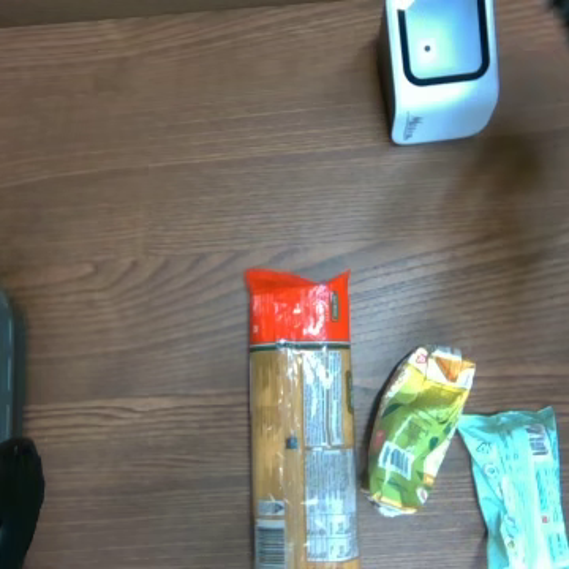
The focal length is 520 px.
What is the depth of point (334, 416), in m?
0.408
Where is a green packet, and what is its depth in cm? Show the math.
Location: (429, 386)
Edge pixels: (381, 510), (443, 348)
Apparent size = sqrt((443 - 381)**2 + (510 - 348)**2) = 173 px
Actual size ~ 13.3 cm
Depth = focal length * actual size / apparent size = 520 * 13.3 / 173 = 40.0 cm
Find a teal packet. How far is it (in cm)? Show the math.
Location: (509, 437)
Edge pixels: (478, 500), (559, 485)
Apparent size = sqrt((559 - 478)**2 + (500 - 485)**2) = 82 px
Actual size ~ 6.4 cm
Depth = focal length * actual size / apparent size = 520 * 6.4 / 82 = 40.6 cm
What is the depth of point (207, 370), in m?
0.448
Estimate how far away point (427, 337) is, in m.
0.451
